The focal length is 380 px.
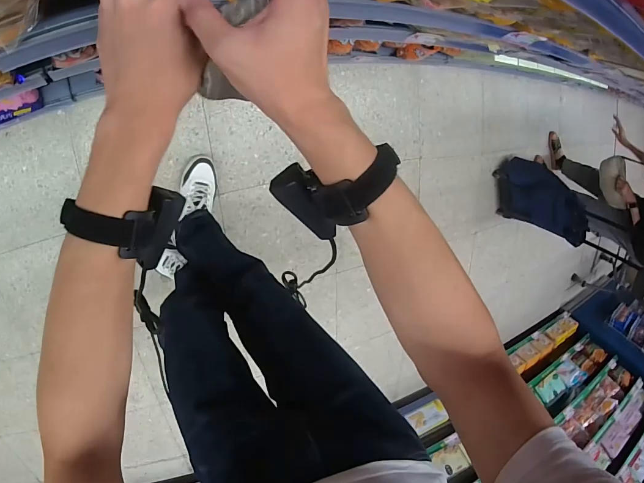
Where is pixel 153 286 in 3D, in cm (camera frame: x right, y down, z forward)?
(-55.1, 14.5, 114.3)

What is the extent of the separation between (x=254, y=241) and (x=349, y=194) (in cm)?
97.7

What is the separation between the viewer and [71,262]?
0.723 feet

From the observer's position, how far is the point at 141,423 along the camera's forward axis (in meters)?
1.211

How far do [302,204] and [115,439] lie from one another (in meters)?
0.250

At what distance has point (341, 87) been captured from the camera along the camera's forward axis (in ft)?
3.899

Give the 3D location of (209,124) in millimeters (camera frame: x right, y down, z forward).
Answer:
(-316, -348, 1032)

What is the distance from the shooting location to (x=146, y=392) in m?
1.202

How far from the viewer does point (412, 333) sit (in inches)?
12.38

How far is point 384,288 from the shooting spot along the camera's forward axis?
0.316 m

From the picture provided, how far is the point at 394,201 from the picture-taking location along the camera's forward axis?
0.279 m

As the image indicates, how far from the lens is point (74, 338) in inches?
8.21

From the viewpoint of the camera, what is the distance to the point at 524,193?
154.2cm

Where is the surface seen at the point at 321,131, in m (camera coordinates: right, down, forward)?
(0.001, -0.078, 0.258)
